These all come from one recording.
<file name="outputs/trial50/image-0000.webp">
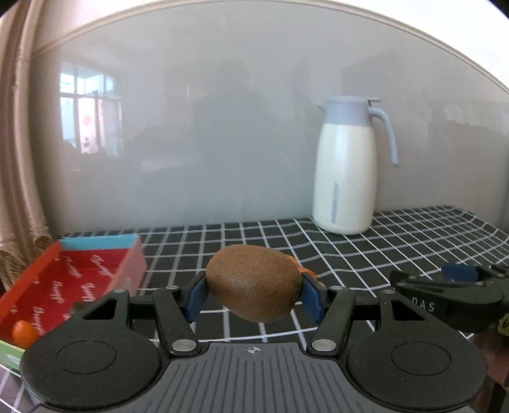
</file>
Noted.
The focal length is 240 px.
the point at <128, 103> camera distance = 41.4 cm
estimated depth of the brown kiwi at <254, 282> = 11.6 cm
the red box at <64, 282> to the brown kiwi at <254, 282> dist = 35.0 cm
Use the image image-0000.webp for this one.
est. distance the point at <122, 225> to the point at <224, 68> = 41.8 cm
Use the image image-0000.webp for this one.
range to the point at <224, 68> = 41.4 cm
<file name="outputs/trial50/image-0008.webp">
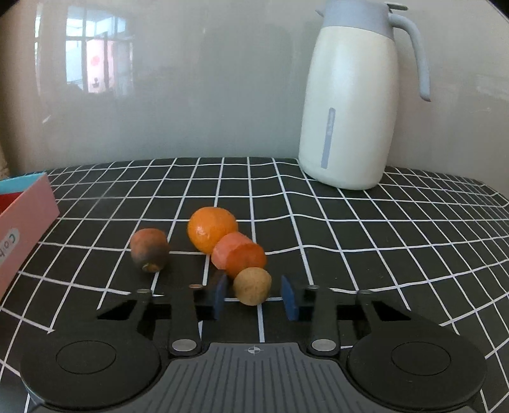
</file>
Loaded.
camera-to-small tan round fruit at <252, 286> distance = 13.9 cm
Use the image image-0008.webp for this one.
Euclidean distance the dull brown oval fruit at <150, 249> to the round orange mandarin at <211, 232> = 4.6 cm
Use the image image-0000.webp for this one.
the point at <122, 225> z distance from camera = 50.0 cm
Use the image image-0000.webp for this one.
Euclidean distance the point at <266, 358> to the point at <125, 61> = 57.9 cm
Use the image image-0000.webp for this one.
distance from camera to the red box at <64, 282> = 27.8 cm
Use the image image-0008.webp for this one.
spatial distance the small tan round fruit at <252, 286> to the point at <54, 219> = 25.0 cm
